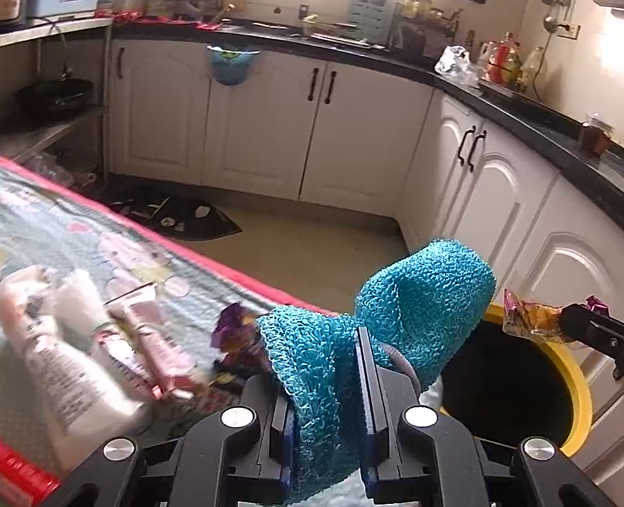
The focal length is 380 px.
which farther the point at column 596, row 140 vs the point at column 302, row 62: point at column 302, row 62
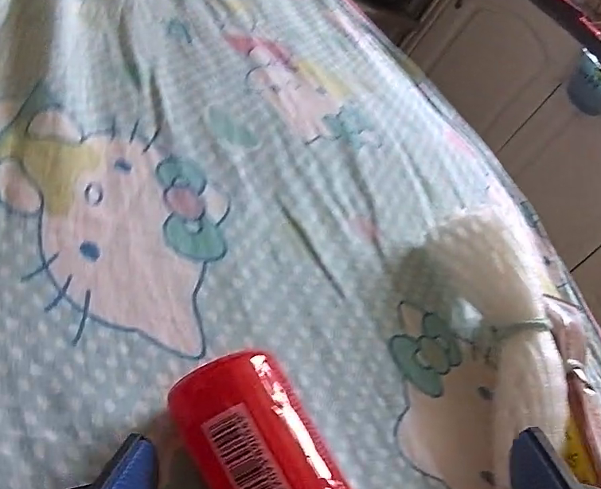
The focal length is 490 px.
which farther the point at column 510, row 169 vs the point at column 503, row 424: point at column 510, row 169
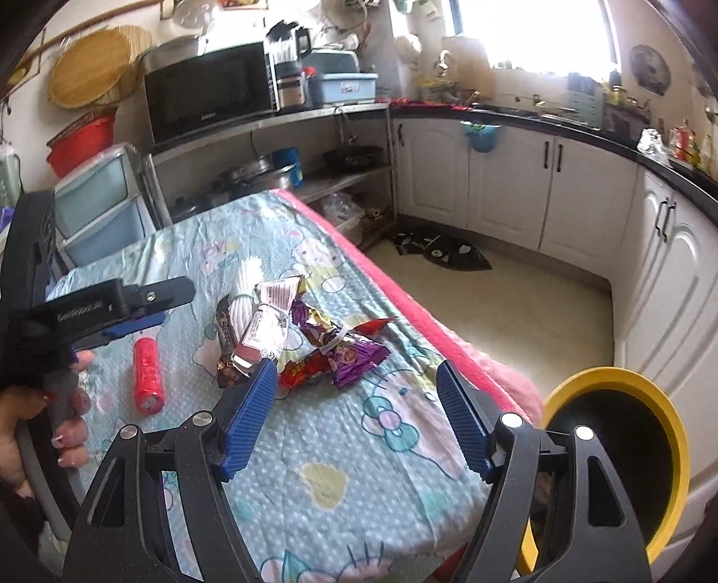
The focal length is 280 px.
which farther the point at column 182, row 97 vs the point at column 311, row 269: point at column 182, row 97
